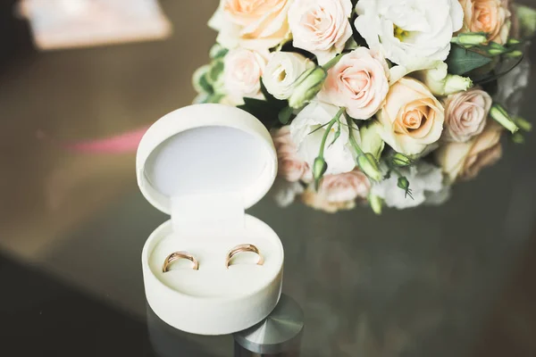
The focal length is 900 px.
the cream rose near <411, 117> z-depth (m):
0.537
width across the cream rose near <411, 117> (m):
0.046
